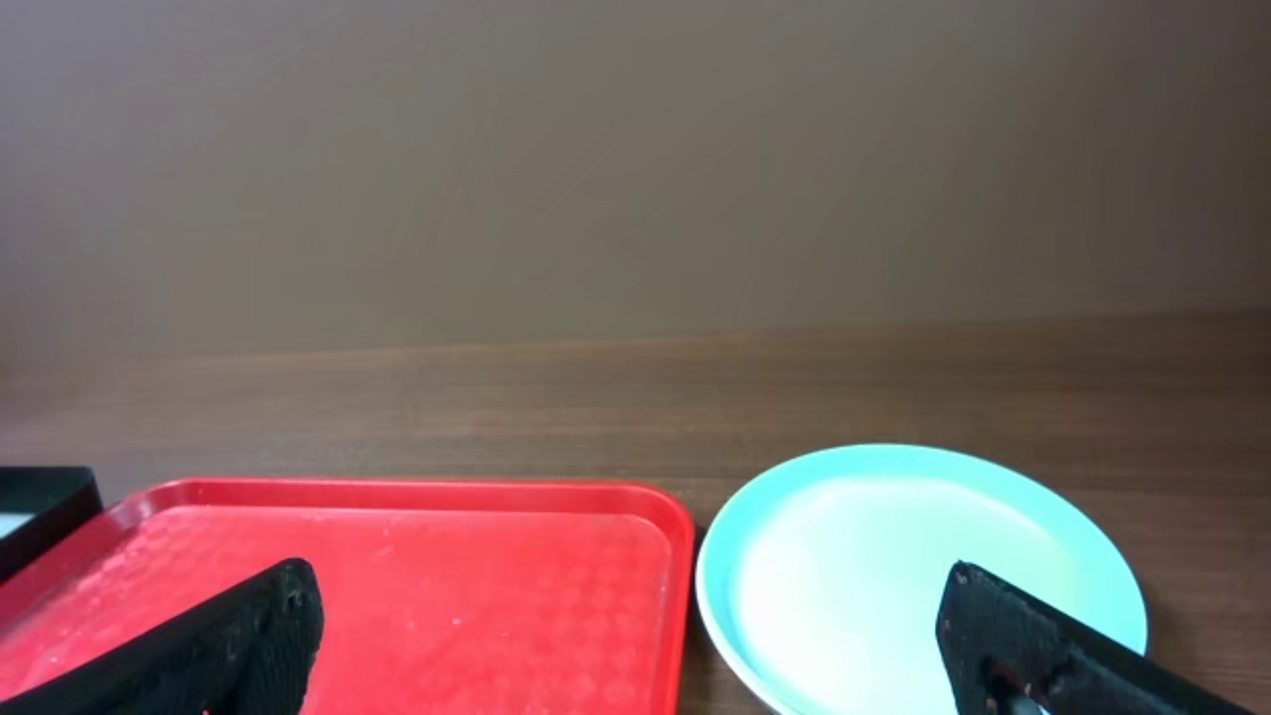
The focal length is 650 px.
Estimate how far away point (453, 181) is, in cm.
60.2
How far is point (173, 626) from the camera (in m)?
0.07
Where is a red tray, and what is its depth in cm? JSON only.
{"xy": [505, 586], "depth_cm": 34.9}
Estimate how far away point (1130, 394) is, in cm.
44.7
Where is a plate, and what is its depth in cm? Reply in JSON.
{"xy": [837, 543], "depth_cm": 34.6}
